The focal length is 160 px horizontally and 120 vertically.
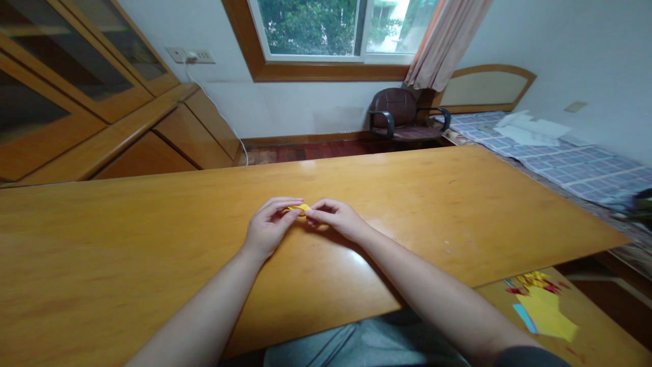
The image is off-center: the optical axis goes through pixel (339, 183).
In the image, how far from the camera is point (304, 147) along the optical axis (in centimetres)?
173.9

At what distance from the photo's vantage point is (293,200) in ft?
0.95

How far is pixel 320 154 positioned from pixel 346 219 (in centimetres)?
145.8

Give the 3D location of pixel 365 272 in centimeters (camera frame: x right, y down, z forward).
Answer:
(4.8, 21.8, 29.3)

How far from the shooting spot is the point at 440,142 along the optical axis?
144.9 centimetres

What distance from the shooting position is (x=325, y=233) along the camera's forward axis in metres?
0.35

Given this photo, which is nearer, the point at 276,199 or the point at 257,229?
the point at 257,229

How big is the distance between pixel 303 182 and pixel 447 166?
47.8 centimetres

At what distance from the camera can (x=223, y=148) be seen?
135.4 centimetres

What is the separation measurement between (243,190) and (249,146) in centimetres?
169.3

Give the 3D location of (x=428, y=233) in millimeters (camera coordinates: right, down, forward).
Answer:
(202, 152, 360)

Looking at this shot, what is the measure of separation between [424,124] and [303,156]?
1.28 meters

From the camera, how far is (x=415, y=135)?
51.02 inches

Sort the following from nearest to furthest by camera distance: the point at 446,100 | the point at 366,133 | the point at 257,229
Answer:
the point at 257,229
the point at 446,100
the point at 366,133

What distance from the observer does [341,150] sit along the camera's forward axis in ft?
5.72

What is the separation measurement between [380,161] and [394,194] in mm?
178

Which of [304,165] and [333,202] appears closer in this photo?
[333,202]

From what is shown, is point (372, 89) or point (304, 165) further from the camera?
point (372, 89)

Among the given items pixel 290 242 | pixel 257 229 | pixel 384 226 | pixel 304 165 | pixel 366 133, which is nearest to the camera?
pixel 257 229

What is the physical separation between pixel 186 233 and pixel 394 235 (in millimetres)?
448

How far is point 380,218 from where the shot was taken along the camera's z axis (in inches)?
15.10

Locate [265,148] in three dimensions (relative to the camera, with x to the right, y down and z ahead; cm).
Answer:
(-82.0, -51.8, 177.9)

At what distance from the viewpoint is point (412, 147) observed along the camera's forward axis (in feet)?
6.26
